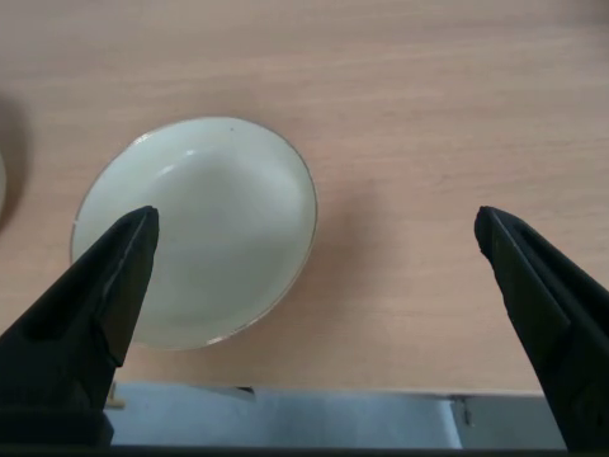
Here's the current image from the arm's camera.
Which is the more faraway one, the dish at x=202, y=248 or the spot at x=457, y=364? dish at x=202, y=248
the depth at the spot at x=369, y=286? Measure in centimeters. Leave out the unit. 27.5
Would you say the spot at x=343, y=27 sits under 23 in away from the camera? Yes.
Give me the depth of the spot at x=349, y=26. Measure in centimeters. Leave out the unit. 40.6
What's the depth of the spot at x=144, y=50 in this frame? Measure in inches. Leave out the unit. 17.2
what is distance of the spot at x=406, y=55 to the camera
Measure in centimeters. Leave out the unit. 37.5
